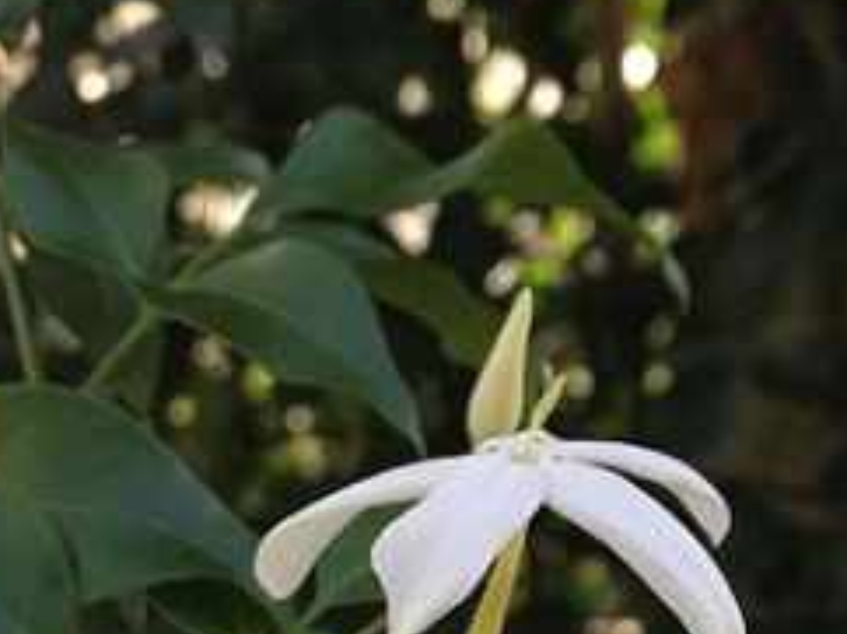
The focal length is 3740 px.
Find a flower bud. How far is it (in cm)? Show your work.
Location: (505, 376)
Endpoints: (481, 443), (530, 292)
Apparent span = √((530 - 481)² + (443 - 292)²) = 159 px
True span ≈ 1.2 cm
Depth = focal length · true span / apparent span = 3740 · 1.2 / 159 = 28.2 cm
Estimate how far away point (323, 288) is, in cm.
32.3
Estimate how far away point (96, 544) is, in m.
0.30
